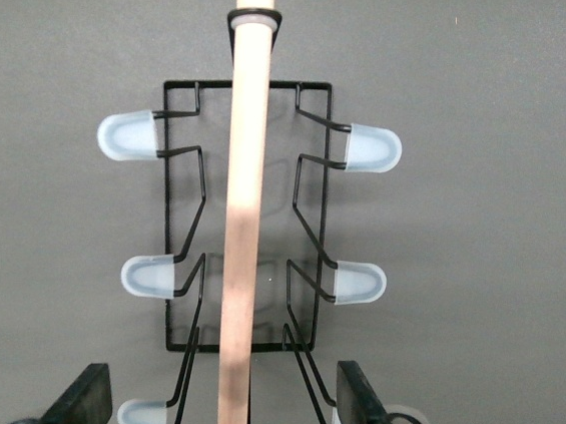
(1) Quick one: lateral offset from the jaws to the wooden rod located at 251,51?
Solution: right: 1.1cm
